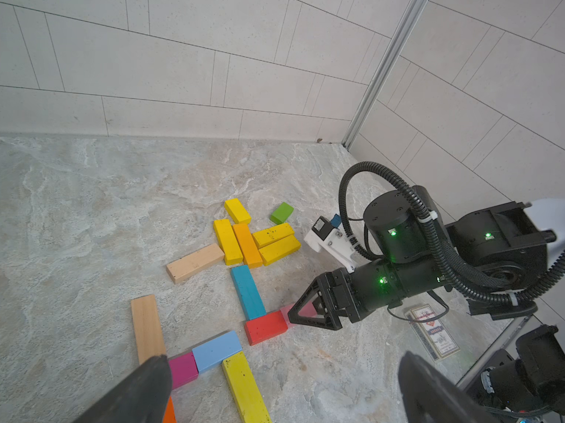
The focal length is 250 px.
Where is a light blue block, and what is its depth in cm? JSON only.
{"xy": [215, 352], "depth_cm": 32.0}
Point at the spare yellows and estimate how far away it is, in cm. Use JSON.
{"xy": [227, 240], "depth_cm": 44.4}
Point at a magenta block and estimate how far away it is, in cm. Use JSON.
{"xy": [183, 369], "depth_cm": 29.8}
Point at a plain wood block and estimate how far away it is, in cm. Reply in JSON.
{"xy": [147, 329], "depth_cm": 31.2}
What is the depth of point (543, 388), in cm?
35.2
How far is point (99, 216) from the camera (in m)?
0.40
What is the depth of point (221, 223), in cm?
46.5
